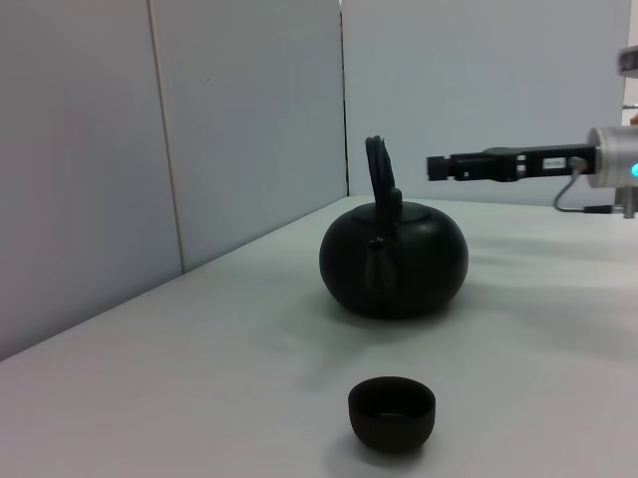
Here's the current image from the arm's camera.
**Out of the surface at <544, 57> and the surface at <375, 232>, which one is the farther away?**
The surface at <544, 57>.

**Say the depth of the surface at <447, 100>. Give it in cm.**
~90.2 centimetres.

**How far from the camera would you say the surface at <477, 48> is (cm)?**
~86.1 centimetres.

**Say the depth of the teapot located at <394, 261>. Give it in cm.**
~48.5 centimetres.

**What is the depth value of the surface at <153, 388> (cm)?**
~45.0 centimetres.

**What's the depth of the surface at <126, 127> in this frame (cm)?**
~60.5 centimetres.

